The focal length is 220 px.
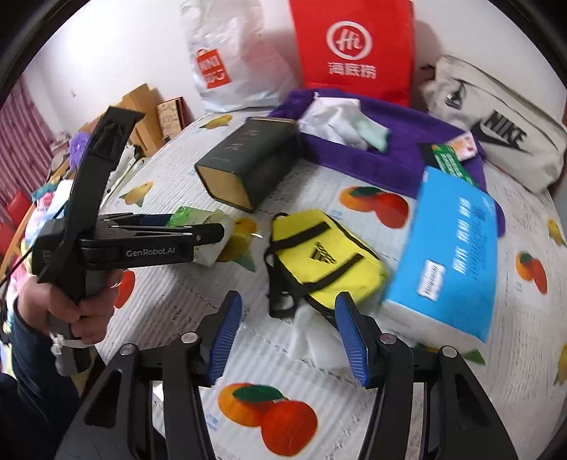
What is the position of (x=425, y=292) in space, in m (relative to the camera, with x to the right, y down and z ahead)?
(0.087, 0.033, 0.116)

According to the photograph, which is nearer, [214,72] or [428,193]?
[428,193]

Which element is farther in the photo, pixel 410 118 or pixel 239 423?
pixel 410 118

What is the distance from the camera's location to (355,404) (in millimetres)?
127

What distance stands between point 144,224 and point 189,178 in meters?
0.146

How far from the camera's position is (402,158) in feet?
0.881

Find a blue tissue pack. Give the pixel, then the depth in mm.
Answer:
(450, 255), 124 mm

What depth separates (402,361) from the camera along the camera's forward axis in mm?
61

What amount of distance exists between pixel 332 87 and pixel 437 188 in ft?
1.129

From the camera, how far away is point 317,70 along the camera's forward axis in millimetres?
350

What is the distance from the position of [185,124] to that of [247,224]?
781 mm

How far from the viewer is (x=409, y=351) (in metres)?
0.066

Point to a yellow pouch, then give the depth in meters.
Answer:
(326, 255), 0.189 meters

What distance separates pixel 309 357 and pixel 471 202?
7.72 inches

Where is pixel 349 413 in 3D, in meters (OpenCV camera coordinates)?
(0.047, 0.132, 0.123)

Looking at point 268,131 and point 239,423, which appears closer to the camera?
point 239,423

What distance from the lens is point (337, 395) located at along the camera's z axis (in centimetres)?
13.4

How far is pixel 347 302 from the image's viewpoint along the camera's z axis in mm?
105

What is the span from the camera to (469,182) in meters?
0.200
